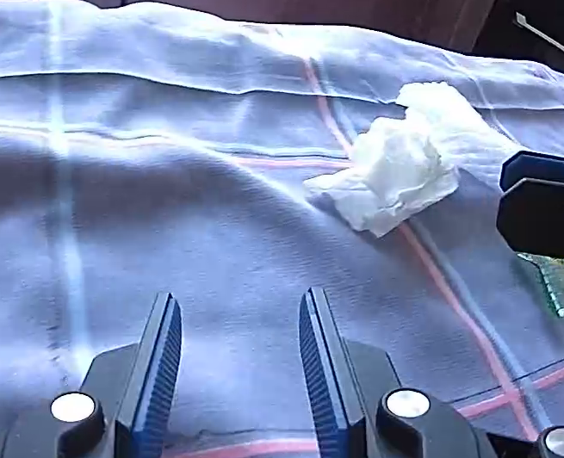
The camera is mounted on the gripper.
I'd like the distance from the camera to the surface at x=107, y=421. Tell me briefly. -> Estimated at 8.4 cm.
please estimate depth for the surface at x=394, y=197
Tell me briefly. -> Roughly 22.5 cm from the viewpoint.
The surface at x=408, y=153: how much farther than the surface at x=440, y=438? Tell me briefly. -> Roughly 16.0 cm.
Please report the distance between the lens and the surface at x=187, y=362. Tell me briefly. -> Close to 16.4 cm.
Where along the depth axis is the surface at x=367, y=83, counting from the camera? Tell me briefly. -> Somewhere near 35.5 cm.
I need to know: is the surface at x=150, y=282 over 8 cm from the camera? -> Yes
